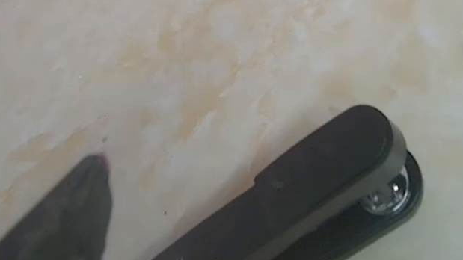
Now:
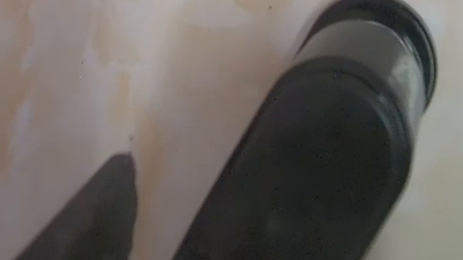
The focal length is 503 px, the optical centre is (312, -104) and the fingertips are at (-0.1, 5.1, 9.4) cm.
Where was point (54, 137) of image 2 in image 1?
[216, 135]
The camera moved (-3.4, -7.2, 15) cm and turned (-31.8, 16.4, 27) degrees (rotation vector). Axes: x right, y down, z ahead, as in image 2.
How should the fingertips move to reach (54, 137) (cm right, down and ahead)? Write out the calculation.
Match in image 1: (216, 135)
Lens distortion: small
Corrected for the turn = (216, 135) rotated by (31.8, -16.4, -27) degrees = (131, -97)
Parallax in y = -97 - 137 = -234 px
Pixels from centre = -97 - (-104) = 7 px
Depth = (focal length × move down - pixels from centre × move ahead) / parallax = (503 × (-7.2) - 7 × 15) / (-234) = (-3621.6 - 105) / (-234) = -3726.6 / (-234) = 15.9 cm
Right of the camera ≈ -8.1 cm
Down from the camera ≈ 7.1 cm
Offset = (right, down, depth) - fingertips = (-8.1, 7.1, 15.9) - (-0.1, 5.1, 9.4) = (-8.0, 2.0, 6.5) cm
Would the fingertips close on that exact spot? no
